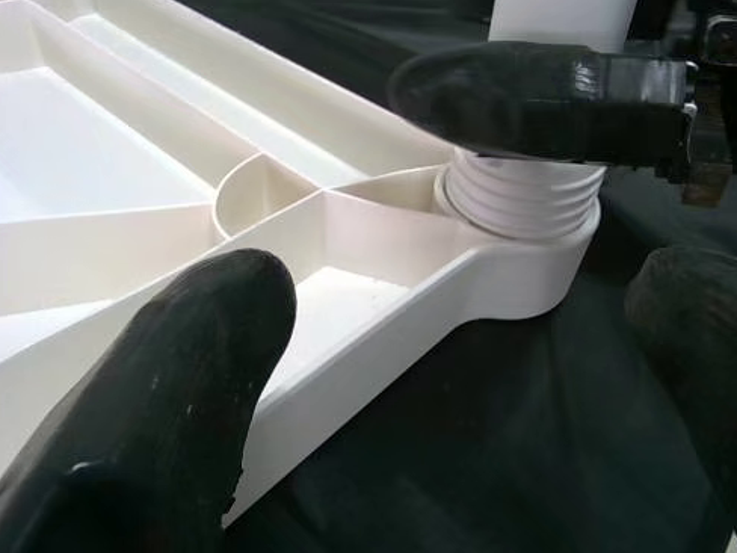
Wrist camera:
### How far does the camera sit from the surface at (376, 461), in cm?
It's about 15.2 centimetres away.

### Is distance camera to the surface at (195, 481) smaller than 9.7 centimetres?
Yes

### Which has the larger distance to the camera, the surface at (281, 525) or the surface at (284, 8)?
The surface at (284, 8).

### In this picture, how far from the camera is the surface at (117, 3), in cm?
About 28.9 centimetres.

